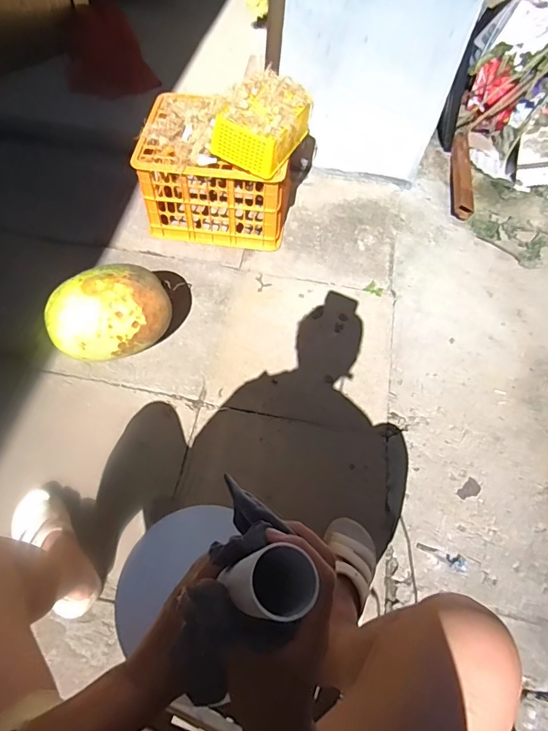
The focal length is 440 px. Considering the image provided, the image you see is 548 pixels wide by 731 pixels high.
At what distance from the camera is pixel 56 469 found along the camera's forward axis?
103.4 cm

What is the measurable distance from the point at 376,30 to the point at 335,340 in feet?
2.95

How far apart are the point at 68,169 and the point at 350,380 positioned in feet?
5.60

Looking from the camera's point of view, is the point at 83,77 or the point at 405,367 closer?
the point at 405,367

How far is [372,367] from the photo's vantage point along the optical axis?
1.29m

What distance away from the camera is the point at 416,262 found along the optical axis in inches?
60.83

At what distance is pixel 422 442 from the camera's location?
117.7cm

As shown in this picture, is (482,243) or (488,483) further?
(482,243)

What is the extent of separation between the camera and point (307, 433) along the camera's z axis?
1.16 m

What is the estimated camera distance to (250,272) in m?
1.45

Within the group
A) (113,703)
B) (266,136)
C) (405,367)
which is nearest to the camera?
(113,703)

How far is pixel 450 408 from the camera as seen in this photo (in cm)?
125.0

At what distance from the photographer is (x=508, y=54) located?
73.39 inches

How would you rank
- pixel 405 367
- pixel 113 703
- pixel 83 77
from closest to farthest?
pixel 113 703, pixel 405 367, pixel 83 77

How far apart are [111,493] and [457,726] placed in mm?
815

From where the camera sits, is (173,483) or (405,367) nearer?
(173,483)

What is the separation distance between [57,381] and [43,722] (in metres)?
0.94

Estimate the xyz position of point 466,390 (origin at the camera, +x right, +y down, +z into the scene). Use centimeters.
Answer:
(54.2, 7.4, 128.8)

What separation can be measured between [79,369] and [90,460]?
0.859 feet

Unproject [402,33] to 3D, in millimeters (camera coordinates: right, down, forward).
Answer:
(365, -947, 1306)

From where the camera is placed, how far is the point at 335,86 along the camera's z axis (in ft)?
4.76

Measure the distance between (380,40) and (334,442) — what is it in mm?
1176

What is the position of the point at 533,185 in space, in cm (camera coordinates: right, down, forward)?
(100.5, -69.6, 180.0)
